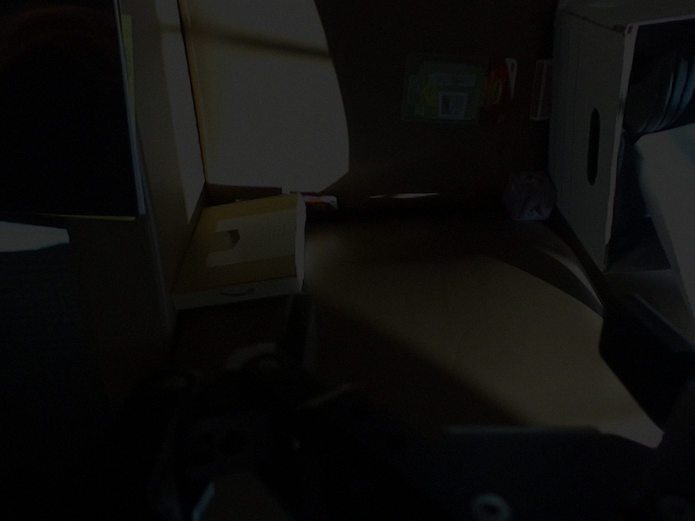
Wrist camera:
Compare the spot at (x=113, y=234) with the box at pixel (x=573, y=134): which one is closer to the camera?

The spot at (x=113, y=234)

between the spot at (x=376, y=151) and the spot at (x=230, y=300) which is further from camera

The spot at (x=376, y=151)

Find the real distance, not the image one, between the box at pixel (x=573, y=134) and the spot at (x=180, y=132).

Around 548 millimeters

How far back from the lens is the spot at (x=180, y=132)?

Around 739 millimeters

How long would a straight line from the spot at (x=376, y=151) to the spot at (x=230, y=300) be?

Around 331 millimeters

